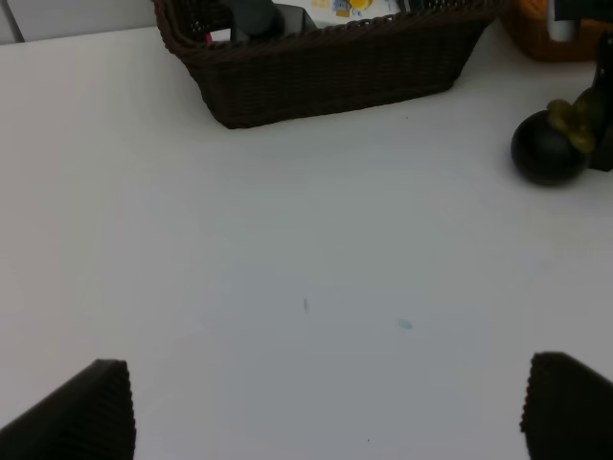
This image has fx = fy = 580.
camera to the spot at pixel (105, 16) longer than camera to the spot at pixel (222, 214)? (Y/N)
Y

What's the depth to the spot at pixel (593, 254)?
45.2 cm

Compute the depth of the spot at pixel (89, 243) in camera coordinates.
45.4 cm

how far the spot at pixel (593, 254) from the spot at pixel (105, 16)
51.5 cm

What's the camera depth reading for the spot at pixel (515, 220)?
47.1 cm

